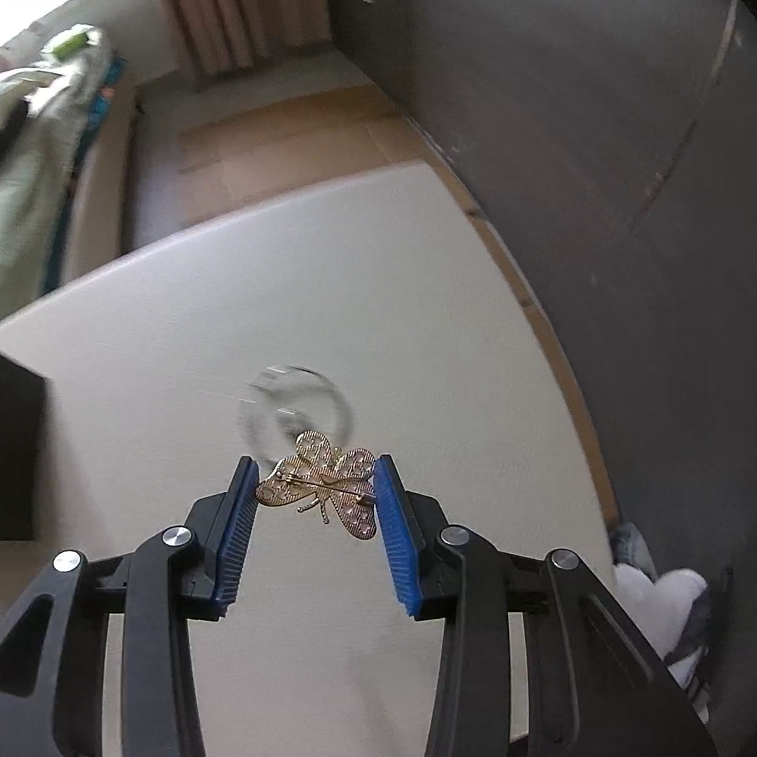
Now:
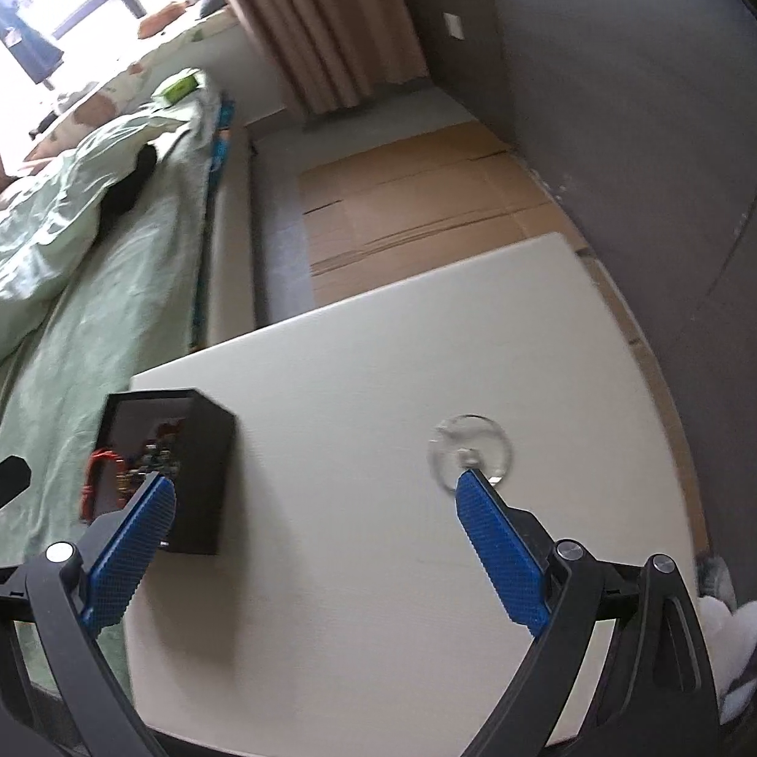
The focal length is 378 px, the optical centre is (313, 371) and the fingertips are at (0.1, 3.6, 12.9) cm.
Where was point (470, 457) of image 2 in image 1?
[294, 421]
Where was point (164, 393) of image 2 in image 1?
out of view
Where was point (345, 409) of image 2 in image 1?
[154, 364]
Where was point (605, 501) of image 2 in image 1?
[479, 472]
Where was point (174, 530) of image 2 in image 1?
out of view
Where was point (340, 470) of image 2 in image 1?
[146, 437]
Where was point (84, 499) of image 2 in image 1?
out of view
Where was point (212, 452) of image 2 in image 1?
[10, 423]
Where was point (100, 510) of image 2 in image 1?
out of view
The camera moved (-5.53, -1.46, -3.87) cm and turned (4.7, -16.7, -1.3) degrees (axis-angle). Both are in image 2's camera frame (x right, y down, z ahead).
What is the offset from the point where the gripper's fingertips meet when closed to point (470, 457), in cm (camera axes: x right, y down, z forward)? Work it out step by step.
Same point in image 1: (294, 421)
Lens distortion: too large to triangulate
Depth: about 22.1 cm
Right of the camera: about 10.0 cm
Down from the camera: about 5.5 cm
From the fingertips = (right, down, depth) - fingertips = (10.0, 5.5, 22.1) - (0.1, 3.6, 12.9) = (9.9, 1.9, 9.2) cm
Is that point where the fingertips would close? no
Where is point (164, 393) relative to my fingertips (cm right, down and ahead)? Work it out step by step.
Same point in image 1: out of view, so can't triangulate
Depth: about 27.2 cm
Right of the camera: about -11.4 cm
Down from the camera: about 1.7 cm
From the fingertips = (right, down, depth) - fingertips = (-11.4, 1.7, 27.2) - (0.1, 3.6, 12.9) = (-11.5, -1.9, 14.3) cm
Is that point where the fingertips would close? no
